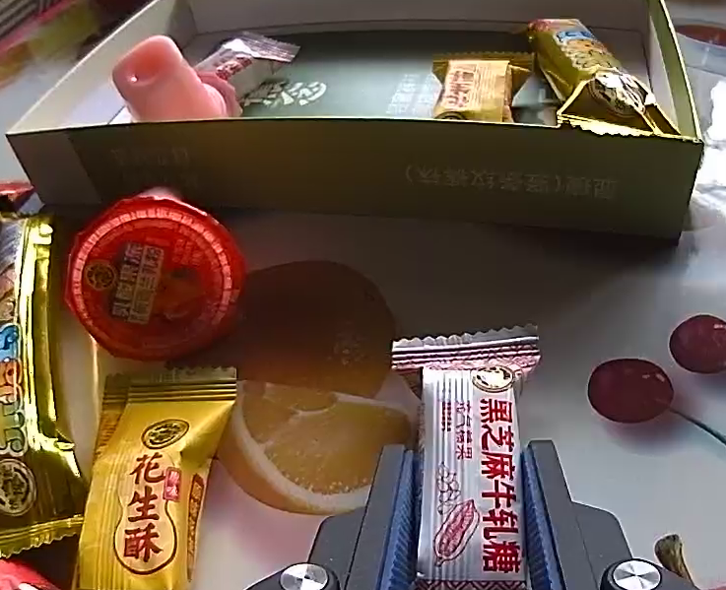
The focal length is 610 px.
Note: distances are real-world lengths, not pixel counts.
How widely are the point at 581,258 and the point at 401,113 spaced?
0.097 metres

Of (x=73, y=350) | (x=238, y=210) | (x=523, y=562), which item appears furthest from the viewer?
(x=238, y=210)

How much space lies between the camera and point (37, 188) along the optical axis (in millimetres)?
227

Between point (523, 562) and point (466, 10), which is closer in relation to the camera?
point (523, 562)

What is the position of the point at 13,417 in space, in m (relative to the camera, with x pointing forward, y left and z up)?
(0.135, 0.091, -0.030)

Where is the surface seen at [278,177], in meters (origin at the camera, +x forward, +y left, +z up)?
(0.187, 0.027, 0.036)

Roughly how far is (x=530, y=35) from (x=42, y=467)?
228 millimetres

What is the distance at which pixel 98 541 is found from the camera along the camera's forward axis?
112 millimetres

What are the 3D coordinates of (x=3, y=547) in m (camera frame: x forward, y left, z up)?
(0.120, 0.090, -0.059)

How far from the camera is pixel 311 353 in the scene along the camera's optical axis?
15.9 centimetres

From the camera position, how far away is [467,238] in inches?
6.95

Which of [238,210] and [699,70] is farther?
[699,70]

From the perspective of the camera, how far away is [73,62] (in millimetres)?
342

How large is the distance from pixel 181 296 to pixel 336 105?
0.382ft

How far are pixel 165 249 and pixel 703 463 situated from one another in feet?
0.460

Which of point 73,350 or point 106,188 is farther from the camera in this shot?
point 106,188

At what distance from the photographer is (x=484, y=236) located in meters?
0.176

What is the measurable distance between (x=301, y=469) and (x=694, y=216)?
0.453 feet

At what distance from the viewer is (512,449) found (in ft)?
0.368

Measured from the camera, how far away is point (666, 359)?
138 millimetres

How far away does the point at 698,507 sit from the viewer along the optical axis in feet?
0.367

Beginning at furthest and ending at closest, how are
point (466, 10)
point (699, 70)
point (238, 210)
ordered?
point (466, 10) → point (699, 70) → point (238, 210)

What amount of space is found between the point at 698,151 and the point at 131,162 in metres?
0.179
